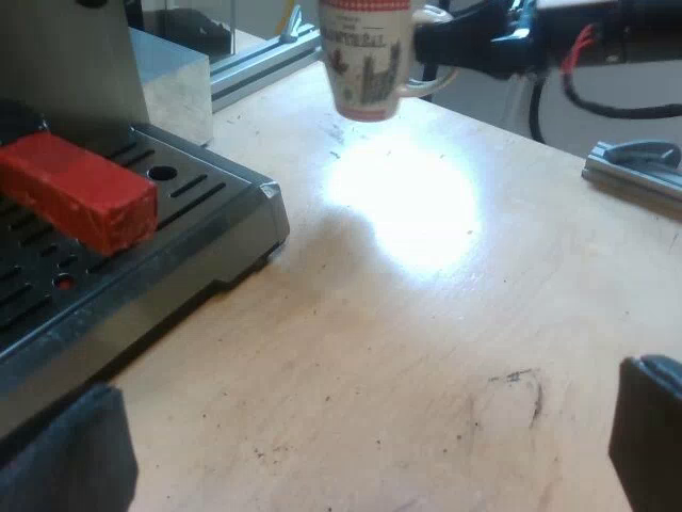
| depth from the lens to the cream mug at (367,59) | 16.9 in |
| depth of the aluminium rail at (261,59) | 26.2 in |
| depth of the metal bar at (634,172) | 22.8 in |
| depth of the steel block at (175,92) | 20.3 in |
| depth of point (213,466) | 13.1 in |
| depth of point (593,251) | 20.2 in |
